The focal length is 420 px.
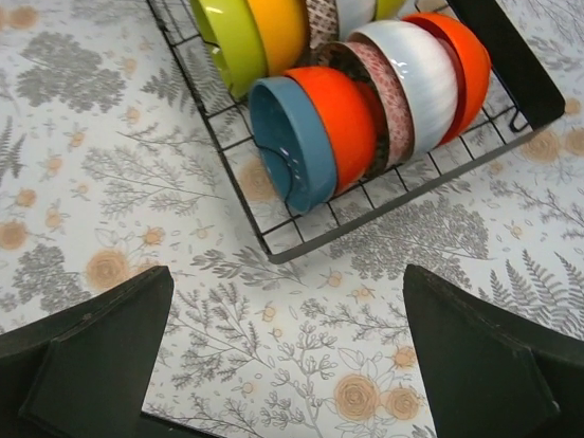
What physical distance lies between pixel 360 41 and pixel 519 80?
0.543 ft

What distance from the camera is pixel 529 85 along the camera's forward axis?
0.371 m

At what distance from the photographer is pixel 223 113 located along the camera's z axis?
0.428 m

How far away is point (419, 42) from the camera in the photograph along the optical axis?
0.993 ft

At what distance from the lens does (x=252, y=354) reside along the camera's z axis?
1.232 ft

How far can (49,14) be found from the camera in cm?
46.1

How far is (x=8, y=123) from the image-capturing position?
43.3 cm

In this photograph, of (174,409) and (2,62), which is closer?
(174,409)

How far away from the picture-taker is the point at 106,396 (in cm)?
9.7

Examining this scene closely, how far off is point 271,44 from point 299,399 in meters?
0.305

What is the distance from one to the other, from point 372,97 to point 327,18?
82 millimetres

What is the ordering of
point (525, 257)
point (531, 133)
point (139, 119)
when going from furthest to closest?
point (139, 119), point (525, 257), point (531, 133)

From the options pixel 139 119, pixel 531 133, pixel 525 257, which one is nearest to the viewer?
pixel 531 133

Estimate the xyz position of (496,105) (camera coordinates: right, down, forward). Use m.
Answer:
(0.208, -0.116, 0.422)

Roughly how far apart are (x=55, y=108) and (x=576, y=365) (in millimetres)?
494

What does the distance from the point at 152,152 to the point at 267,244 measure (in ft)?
0.498

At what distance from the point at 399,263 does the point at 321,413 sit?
151mm

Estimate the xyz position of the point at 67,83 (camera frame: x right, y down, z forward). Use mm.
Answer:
(-241, -146, 441)

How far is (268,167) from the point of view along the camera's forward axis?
39.9 cm

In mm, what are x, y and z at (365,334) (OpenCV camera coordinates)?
(67, 105, 377)

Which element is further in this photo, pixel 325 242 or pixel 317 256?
pixel 317 256

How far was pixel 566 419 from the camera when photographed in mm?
61

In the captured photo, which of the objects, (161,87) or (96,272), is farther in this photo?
(161,87)
